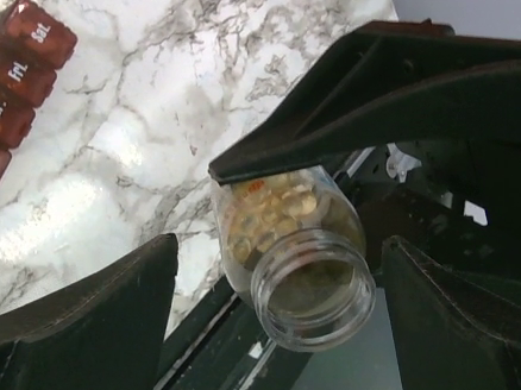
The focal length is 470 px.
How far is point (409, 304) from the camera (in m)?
0.11
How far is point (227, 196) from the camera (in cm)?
17.5
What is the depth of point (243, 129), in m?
0.44
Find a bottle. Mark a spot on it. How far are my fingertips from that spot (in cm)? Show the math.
Where the fingertips would meet: at (278, 242), depth ≈ 14.9 cm
Bottle: at (290, 232), depth ≈ 14.8 cm
Forward = object depth - fingertip depth = 14.8 - 14.9 = -0.1 cm
Right of the fingertips ≈ 0.4 cm
Down from the fingertips ≈ -0.3 cm
Distance = √(forward² + right² + down²) = √((-0.1)² + 0.4² + (-0.3)²) = 0.5 cm
